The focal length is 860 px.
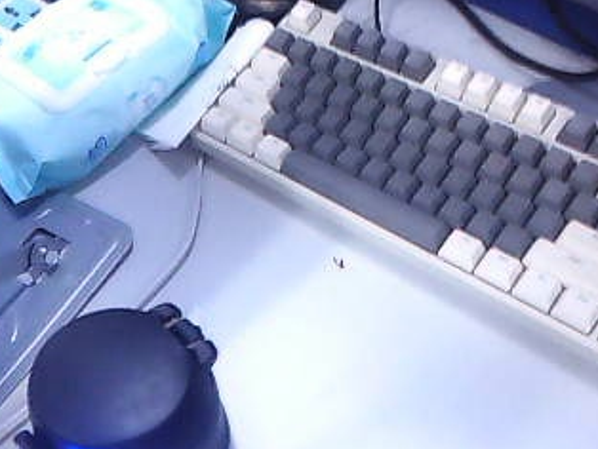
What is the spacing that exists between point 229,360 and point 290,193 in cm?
12.0

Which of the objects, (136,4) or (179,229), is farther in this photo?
(136,4)

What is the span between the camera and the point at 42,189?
0.59 m

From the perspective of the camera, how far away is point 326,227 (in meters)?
0.58

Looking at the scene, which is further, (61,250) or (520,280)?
(61,250)

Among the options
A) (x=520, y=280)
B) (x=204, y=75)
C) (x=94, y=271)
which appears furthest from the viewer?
(x=204, y=75)

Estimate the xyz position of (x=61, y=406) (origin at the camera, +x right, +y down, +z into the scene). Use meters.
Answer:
(-0.075, 0.057, 0.270)

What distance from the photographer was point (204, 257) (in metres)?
0.57

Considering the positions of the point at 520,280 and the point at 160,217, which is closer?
the point at 520,280

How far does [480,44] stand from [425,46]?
0.04 meters

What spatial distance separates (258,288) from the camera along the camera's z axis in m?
0.56

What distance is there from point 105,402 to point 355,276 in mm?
302

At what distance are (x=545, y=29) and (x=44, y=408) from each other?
51.0 centimetres

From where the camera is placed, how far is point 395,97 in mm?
575

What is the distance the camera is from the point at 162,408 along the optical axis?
0.885ft

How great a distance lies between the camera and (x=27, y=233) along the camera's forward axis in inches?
22.88

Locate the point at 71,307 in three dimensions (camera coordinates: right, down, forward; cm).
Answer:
(-14.6, 5.3, 54.9)

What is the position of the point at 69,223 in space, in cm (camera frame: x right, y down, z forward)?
(-15.7, -0.1, 58.5)

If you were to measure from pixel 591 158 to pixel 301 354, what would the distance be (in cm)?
21.2

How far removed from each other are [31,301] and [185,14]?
0.781 feet

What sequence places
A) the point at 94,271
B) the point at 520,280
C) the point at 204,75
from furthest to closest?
the point at 204,75 > the point at 94,271 > the point at 520,280

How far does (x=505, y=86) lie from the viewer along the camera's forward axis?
565 millimetres

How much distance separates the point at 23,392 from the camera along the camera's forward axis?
1.703ft
